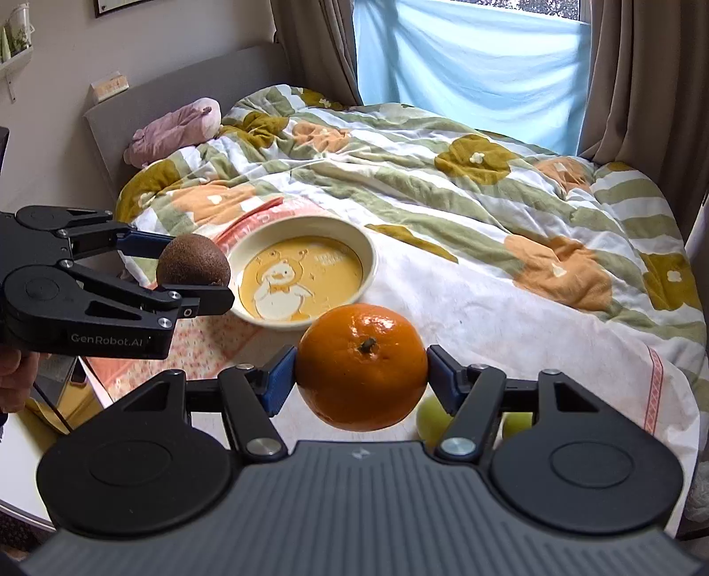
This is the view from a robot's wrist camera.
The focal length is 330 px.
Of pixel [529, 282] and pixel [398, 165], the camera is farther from pixel [398, 165].
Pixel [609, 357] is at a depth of three hundred six millimetres.
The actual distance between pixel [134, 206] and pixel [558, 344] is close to one thousand two hundred sixteen millimetres.
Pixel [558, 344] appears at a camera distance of three hundred thirty-two millimetres.
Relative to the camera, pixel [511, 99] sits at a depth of one thousand one hundred fifty-nine millimetres.
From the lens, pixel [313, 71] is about one thousand four hundred fifty-one millimetres away.
